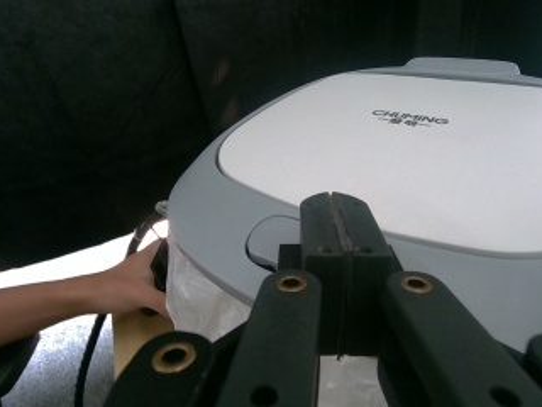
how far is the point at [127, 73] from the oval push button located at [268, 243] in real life 108.8 cm
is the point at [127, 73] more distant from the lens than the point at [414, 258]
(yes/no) yes
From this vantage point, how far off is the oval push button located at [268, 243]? 10.9 cm
